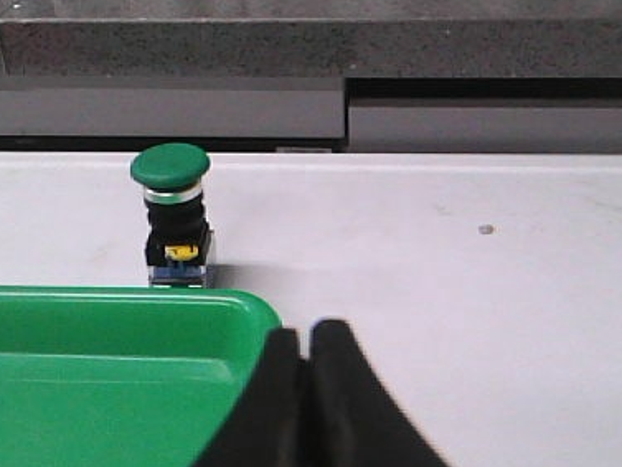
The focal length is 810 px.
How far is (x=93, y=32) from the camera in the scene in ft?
1.679

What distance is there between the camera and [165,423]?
353 mm

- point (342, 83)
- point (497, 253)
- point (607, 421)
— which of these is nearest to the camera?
point (607, 421)

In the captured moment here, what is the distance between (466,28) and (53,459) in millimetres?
329

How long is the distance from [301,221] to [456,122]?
0.450 feet

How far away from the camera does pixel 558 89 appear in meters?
0.533

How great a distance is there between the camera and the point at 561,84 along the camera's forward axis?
53.1 cm

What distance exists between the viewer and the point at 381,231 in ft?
1.550

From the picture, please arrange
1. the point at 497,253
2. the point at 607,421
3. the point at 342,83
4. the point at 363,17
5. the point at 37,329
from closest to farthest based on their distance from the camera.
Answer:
1. the point at 607,421
2. the point at 37,329
3. the point at 497,253
4. the point at 363,17
5. the point at 342,83

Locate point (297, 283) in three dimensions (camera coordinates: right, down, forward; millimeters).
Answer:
(-7, 26, 434)

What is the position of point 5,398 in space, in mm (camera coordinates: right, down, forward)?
(-135, 73, 368)

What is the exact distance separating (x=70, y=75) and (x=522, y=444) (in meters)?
0.362

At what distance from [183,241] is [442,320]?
0.132 metres

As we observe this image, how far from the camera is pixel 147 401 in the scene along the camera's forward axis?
0.364 meters

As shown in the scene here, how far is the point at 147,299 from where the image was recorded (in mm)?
383

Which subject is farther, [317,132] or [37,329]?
[317,132]

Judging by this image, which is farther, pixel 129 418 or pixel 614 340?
pixel 614 340

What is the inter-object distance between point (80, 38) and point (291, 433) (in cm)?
47.6

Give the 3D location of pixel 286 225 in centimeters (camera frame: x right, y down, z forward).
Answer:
(-1.5, -0.5, 48.2)

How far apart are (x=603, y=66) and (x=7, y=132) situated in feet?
1.325

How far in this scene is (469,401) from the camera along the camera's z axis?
359 mm

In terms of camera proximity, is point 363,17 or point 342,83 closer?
point 363,17

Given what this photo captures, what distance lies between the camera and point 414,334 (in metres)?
0.396
